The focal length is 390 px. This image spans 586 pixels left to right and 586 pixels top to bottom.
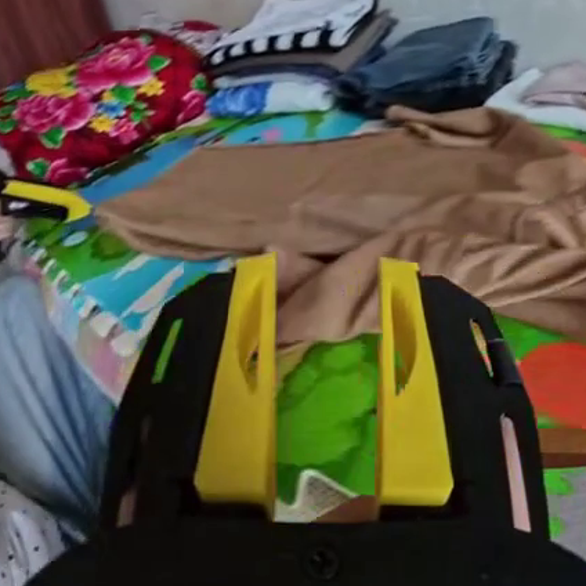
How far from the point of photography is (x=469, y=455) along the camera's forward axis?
0.209 ft

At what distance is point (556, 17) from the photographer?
2.094 feet

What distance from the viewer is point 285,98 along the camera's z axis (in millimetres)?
886

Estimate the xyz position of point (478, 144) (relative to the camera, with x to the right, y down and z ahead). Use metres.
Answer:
(0.284, -0.226, 0.526)

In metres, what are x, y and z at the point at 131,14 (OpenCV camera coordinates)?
(-0.754, -1.230, 1.399)

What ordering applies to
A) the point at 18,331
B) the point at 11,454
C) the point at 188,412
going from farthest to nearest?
the point at 18,331
the point at 11,454
the point at 188,412

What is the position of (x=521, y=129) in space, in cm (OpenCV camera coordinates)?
(32.8, -23.2, 46.7)

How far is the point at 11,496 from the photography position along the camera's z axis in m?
0.427

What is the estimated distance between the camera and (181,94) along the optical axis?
1.070 m

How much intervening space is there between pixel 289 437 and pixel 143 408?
0.719 ft

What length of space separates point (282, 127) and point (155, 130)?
16.97 inches

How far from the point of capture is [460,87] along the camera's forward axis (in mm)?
629

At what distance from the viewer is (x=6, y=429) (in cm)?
52.2

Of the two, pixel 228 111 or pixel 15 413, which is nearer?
pixel 15 413

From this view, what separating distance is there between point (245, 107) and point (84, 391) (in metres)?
0.783

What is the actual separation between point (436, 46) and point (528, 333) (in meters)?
0.735

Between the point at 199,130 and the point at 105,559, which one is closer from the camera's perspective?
the point at 105,559

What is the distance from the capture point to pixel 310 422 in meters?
0.280

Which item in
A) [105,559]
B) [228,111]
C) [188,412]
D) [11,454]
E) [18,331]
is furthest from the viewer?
[228,111]

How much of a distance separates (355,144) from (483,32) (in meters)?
0.423

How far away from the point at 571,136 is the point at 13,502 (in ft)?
3.279

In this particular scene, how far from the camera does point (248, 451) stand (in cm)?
6.8

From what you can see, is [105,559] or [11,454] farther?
[11,454]
